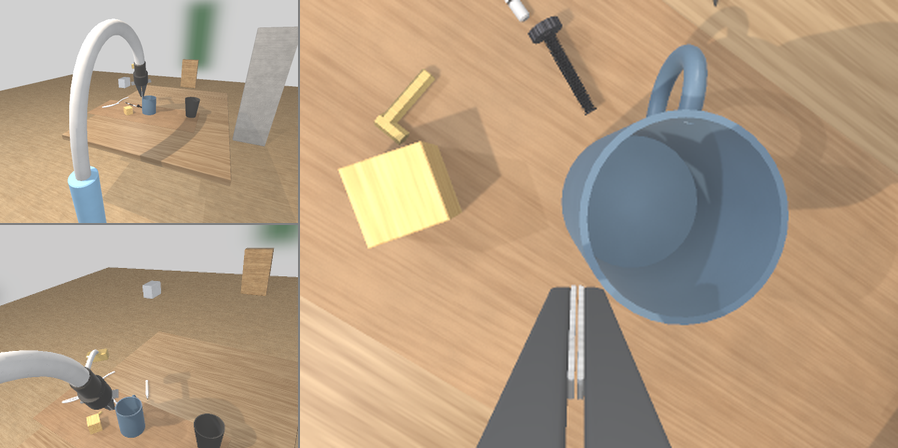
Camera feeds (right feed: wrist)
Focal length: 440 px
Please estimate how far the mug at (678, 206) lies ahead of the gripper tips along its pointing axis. Around 4.5 inches.
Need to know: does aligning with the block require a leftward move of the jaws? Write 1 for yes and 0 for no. 1
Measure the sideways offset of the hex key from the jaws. 3.8 inches to the left.
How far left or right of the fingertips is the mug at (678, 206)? 2.3 inches to the right.
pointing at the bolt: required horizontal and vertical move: 0.4 inches to the left, 2.1 inches up.
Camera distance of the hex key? Around 9.6 inches.
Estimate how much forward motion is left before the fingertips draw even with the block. Around 2.7 inches.
